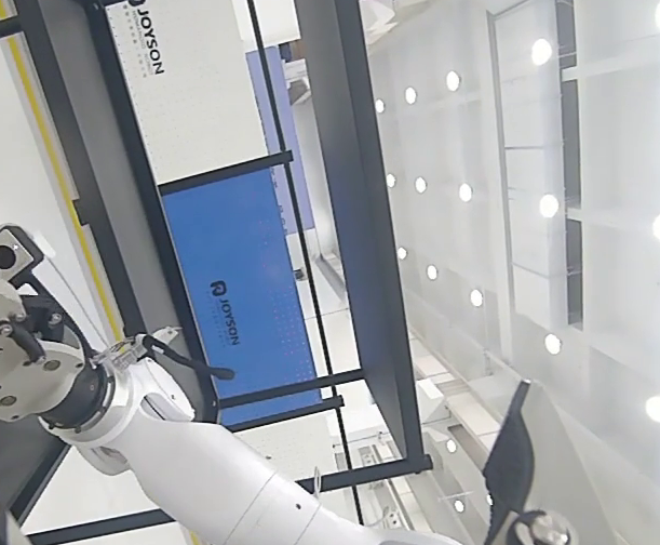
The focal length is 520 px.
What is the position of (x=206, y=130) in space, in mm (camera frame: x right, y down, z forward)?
(-635, -726, 2756)

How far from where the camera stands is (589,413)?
5479 mm

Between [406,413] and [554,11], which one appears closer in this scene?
[406,413]

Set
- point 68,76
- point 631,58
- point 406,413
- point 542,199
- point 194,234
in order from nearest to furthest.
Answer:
point 68,76 → point 406,413 → point 194,234 → point 631,58 → point 542,199

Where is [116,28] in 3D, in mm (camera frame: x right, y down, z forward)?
(-1031, -1176, 2584)

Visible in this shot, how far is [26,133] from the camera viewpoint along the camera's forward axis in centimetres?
242.7

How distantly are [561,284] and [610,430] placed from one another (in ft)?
5.262

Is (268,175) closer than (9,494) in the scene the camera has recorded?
No

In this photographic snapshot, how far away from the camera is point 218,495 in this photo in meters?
0.401

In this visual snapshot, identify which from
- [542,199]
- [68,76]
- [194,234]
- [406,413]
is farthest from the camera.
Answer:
[542,199]

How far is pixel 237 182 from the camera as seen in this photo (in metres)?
2.798

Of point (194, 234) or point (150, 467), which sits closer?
point (150, 467)

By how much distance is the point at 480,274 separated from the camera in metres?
5.913

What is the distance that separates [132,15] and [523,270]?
434.1cm

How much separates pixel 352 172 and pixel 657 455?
5697 mm

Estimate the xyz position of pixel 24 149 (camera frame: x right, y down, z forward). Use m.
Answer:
(-1.416, -0.582, 2.359)

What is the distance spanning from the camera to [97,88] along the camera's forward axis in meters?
0.784

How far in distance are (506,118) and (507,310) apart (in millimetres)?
1876

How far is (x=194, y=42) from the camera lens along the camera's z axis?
2671 mm

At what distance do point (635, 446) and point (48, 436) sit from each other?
5.739 meters

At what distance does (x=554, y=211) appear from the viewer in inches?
205.12

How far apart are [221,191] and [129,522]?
88.06 inches

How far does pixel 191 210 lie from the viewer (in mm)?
2785
